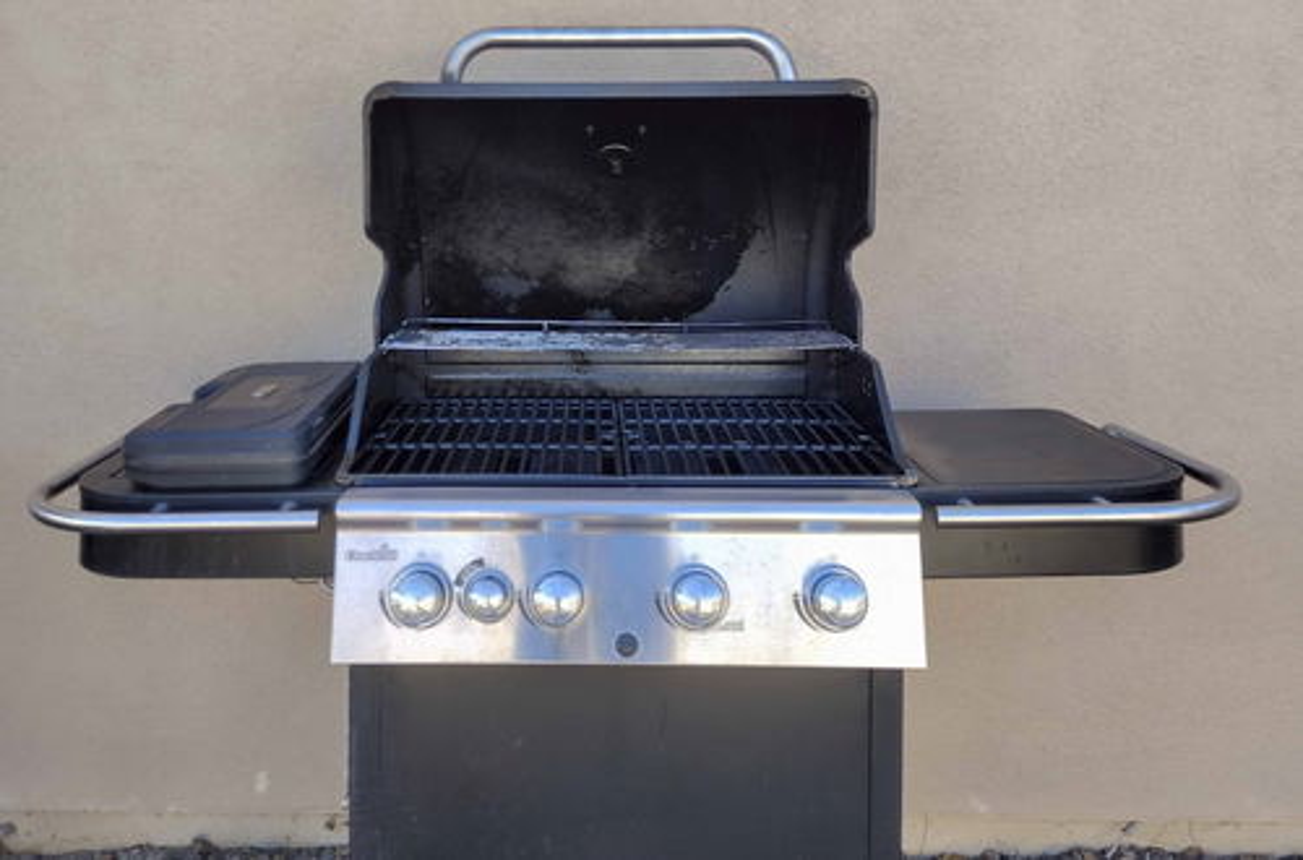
the stainless steel trim at [634, 577] z-depth = 1.10 meters
the stainless steel trim at [634, 577] max extent = 0.60 meters
true length of the metal handle bar at [618, 40] = 0.45 meters
the open grill lid tip-to-tip length = 0.69 meters
closer to camera (the black side burner cover vs the metal handle bar at [618, 40]) = the black side burner cover
